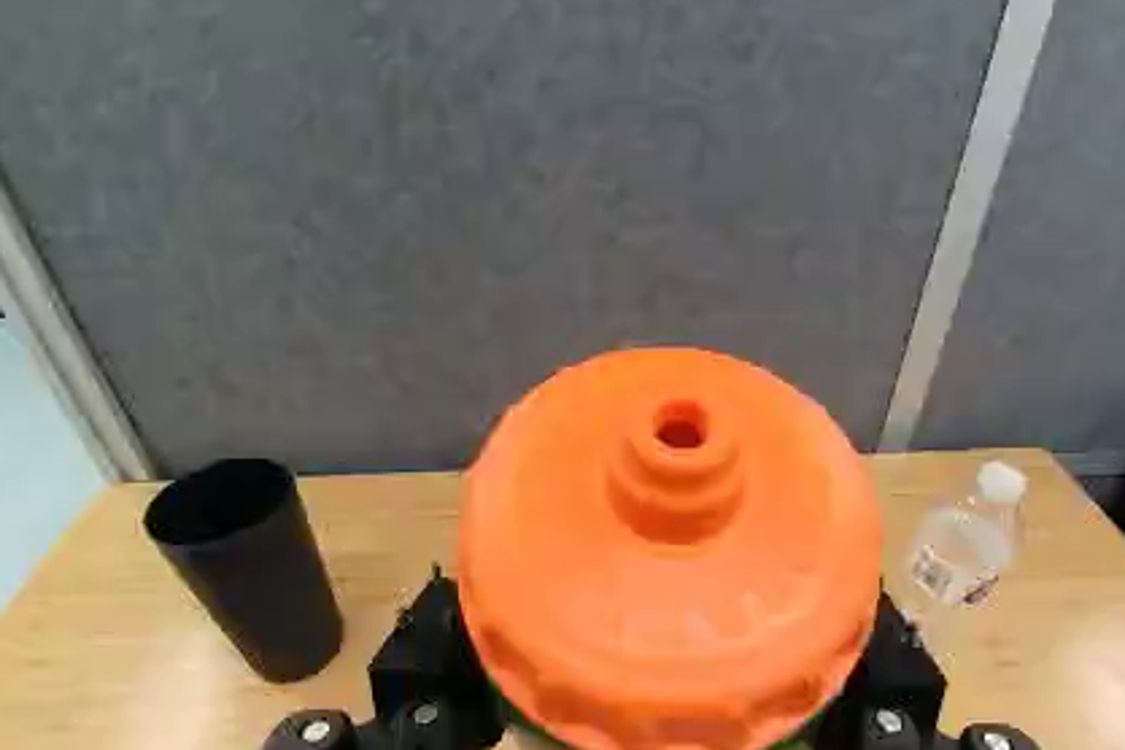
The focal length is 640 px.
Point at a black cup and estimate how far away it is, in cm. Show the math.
Position in the image: (281, 624)
Endpoints: (195, 473), (334, 652)
Size in pixels = sqrt((334 - 195)^2 + (652 - 473)^2) = 227 px
Physical size ≈ 17.1 cm
Depth = focal length * physical size / size in pixels = 640 * 17.1 / 227 = 48.2 cm
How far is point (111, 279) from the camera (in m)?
0.576
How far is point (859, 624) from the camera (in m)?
0.102
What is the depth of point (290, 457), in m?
0.714
